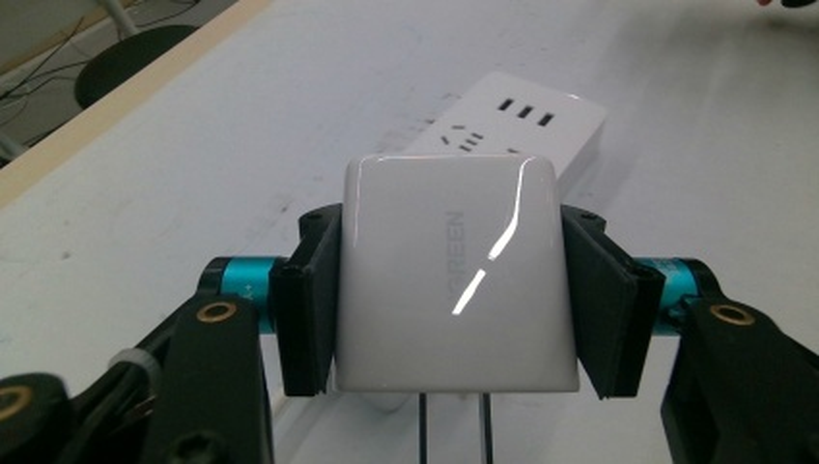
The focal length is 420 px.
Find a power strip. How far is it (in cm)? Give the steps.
Location: (516, 120)
Edge pixels: (447, 111), (596, 144)
Size in the image = √((596 - 447)² + (144 - 111)²) = 153 px
True size ≈ 9.3 cm
Distance from the camera = focal length · true size / size in the image = 420 · 9.3 / 153 = 25.5 cm
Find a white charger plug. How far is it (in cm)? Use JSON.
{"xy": [452, 277], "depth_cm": 7.5}
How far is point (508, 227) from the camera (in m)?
0.078
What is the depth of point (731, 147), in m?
0.263
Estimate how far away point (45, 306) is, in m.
0.256
